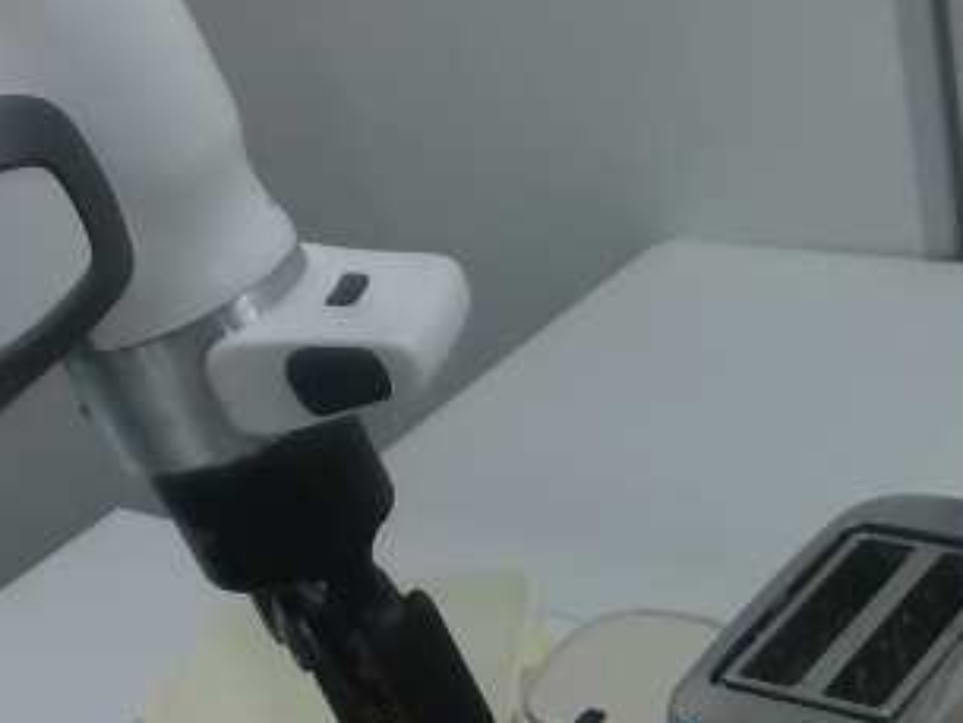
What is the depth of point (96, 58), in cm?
55.7
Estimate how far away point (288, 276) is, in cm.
61.8
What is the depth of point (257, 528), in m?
0.64
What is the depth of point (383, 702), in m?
0.68
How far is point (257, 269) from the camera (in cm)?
60.6
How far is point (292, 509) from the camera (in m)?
0.64
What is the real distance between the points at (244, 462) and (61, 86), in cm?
14.5
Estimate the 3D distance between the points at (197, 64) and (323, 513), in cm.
15.0
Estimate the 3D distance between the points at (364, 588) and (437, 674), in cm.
4.2
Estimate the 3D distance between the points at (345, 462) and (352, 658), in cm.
7.3
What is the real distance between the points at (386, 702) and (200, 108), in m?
0.21
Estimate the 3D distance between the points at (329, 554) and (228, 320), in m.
0.09
